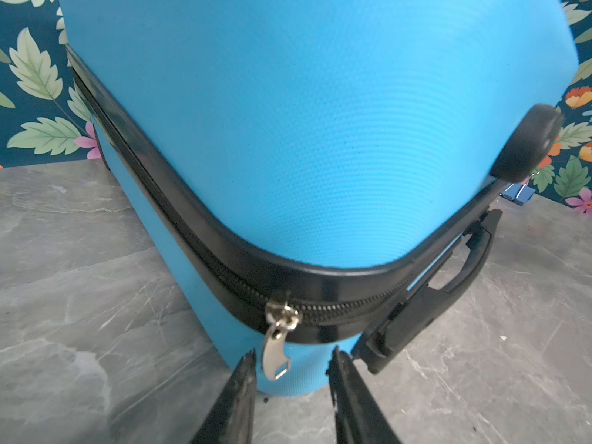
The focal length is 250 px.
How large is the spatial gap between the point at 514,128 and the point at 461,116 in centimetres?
6.8

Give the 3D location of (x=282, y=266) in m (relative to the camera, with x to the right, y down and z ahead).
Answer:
(-0.005, 0.013, 0.079)

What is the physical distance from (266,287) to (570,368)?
0.280m

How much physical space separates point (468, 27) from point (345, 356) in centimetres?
9.3

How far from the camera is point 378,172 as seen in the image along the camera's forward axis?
2.61 inches

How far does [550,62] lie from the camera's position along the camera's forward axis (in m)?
0.106

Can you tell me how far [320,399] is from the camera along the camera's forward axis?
159mm

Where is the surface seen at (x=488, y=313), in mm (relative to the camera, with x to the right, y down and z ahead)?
(188, 83, 240)

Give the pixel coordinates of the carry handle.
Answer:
[455,269]

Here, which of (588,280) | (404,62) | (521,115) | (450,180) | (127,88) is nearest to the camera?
(404,62)

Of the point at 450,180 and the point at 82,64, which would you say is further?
the point at 82,64

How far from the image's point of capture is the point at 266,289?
0.088 metres

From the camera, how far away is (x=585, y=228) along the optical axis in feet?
1.407

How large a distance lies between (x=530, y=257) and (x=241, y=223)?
1.351 ft

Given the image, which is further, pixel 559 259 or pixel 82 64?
pixel 559 259

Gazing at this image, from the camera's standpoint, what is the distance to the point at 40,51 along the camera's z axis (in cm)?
31.6

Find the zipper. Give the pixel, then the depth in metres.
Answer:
(339, 307), 0.091 metres

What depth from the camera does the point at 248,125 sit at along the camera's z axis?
70 mm

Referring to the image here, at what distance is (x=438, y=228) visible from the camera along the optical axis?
0.109m
